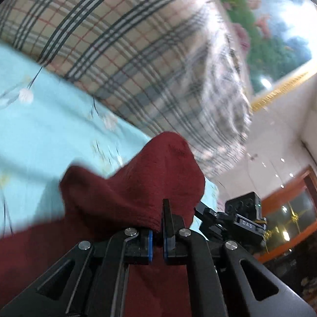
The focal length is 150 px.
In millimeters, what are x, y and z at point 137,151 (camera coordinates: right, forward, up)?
(-53, 373, 16)

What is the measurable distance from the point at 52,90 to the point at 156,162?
228 millimetres

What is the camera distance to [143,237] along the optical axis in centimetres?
8.1

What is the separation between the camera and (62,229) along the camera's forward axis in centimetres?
15.8

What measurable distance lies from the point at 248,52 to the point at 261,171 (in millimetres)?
1587

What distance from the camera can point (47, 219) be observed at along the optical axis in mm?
150

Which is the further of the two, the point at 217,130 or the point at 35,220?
the point at 217,130

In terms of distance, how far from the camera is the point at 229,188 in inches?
70.60

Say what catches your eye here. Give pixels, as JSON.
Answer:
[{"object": "light blue flowered bed sheet", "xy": [26, 136]}, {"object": "dark red knit garment", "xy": [136, 190]}]

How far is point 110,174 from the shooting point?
0.943 ft

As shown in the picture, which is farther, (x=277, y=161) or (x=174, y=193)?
(x=277, y=161)

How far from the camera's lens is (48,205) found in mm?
159

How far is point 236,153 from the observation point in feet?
2.729

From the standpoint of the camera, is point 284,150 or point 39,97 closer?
point 39,97

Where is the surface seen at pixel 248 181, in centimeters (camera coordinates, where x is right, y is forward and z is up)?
(118.1, 169.8, -28.8)

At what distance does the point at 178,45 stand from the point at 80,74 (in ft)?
0.606

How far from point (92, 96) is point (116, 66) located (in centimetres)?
7.9

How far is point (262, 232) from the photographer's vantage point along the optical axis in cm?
16.4
